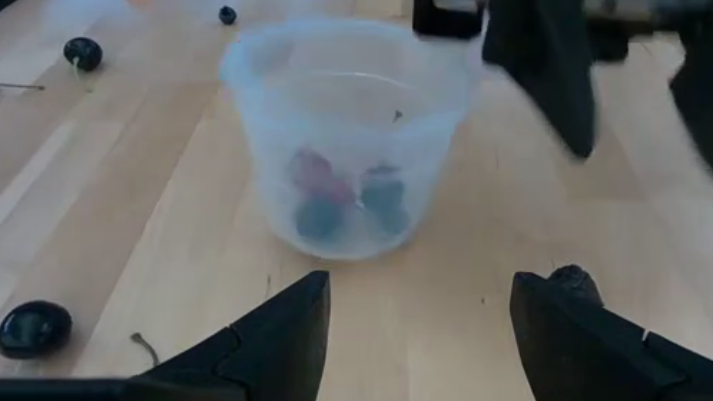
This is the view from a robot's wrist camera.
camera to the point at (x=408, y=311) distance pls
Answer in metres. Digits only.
0.210
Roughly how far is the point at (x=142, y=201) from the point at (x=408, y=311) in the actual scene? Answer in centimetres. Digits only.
16.3
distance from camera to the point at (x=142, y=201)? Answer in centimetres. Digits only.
26.7
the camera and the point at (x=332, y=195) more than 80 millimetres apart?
Yep
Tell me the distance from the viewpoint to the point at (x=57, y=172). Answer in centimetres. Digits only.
28.7
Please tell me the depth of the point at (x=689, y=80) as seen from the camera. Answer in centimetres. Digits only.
18.3
